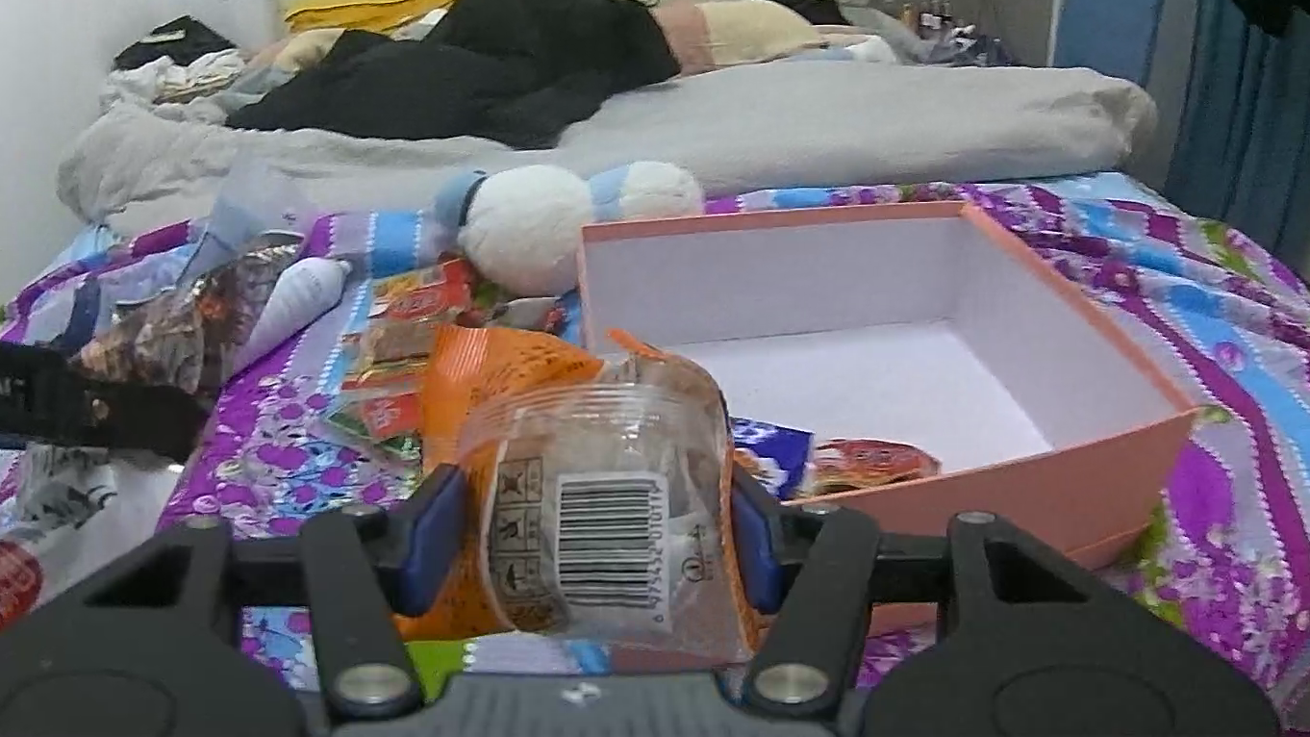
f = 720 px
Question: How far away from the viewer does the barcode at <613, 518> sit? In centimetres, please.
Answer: The camera is separated from the barcode at <613, 518> by 11.8 centimetres.

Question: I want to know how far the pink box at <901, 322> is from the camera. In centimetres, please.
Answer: The estimated depth of the pink box at <901, 322> from the camera is 60.2 centimetres.

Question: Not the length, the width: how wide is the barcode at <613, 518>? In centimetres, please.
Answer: Measured across, the barcode at <613, 518> comes to 1.8 centimetres.

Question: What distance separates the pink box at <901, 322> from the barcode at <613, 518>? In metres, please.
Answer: The pink box at <901, 322> and the barcode at <613, 518> sit about 0.559 metres from each other.

